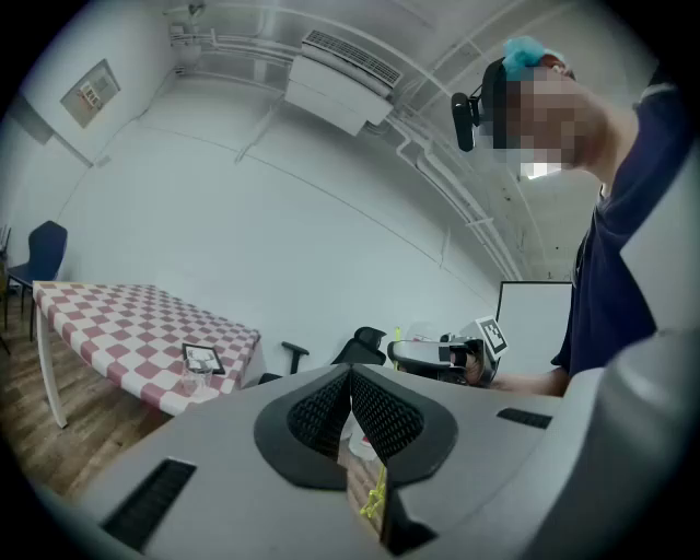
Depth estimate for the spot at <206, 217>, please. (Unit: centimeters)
104.8 centimeters.

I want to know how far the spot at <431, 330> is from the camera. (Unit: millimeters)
1617 millimeters.

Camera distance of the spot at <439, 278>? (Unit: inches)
78.8 inches.

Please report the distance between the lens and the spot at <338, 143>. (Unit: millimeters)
1529 millimeters.

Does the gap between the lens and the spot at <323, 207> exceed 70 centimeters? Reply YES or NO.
YES.

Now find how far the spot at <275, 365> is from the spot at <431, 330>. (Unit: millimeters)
1558 millimeters.

